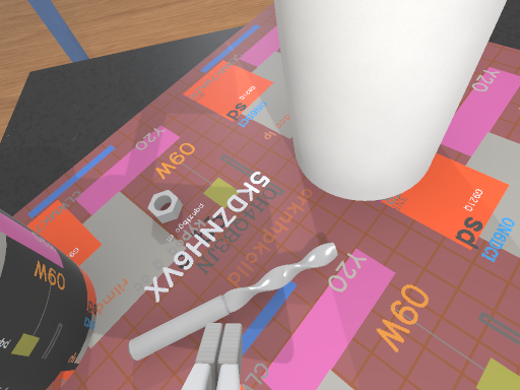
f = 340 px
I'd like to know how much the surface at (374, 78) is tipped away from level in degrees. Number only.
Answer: 89
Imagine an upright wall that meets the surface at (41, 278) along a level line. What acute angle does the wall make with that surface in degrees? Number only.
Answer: 2
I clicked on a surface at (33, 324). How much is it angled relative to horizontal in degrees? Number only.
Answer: 88
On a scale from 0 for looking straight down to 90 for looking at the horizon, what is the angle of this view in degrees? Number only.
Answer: 33
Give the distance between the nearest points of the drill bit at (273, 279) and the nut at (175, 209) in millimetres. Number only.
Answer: 56
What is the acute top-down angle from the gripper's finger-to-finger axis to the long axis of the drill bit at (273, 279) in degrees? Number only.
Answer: 26
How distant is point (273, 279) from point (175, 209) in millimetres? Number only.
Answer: 72
